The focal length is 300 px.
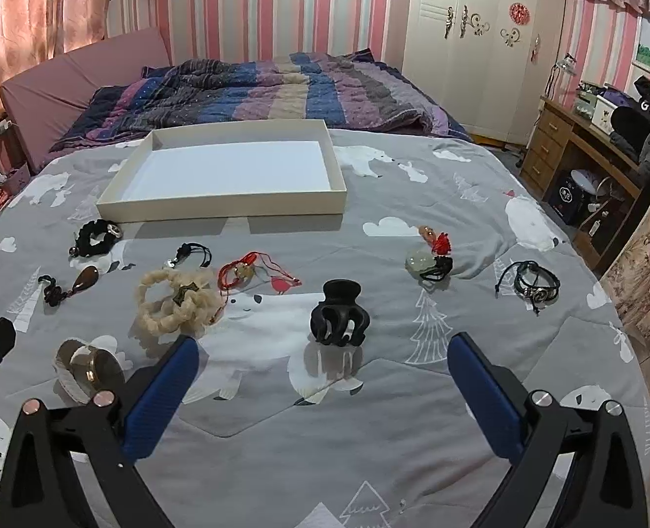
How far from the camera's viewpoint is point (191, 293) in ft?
0.80

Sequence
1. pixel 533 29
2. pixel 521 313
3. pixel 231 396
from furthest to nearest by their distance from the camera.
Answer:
pixel 533 29
pixel 521 313
pixel 231 396

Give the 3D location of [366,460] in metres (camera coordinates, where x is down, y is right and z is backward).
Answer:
(0.143, 0.030, -0.185)

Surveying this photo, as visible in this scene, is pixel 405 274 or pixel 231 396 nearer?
pixel 231 396

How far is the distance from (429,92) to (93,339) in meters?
2.70

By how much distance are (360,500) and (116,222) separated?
408 millimetres

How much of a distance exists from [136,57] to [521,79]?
135.56 inches

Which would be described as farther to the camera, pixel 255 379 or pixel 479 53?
pixel 479 53

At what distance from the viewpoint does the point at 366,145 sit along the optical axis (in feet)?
1.67

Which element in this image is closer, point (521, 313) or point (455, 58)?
point (521, 313)

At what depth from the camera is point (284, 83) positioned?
5.015ft

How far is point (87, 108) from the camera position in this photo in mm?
1229

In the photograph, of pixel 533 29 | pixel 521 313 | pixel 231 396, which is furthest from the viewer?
pixel 533 29

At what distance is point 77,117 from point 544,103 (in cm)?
330.3

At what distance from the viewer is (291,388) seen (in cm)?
22.2

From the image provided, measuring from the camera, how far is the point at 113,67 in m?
1.45

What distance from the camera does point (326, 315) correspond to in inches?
9.63

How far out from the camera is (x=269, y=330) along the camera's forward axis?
0.26m

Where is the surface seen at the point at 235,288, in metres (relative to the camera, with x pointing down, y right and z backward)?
(0.024, -0.086, -0.282)

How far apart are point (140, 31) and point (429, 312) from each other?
119.72 inches

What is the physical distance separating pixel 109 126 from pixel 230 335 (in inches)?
62.57

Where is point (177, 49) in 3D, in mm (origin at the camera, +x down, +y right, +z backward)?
(-2125, -1479, -2191)

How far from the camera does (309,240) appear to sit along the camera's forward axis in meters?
0.34
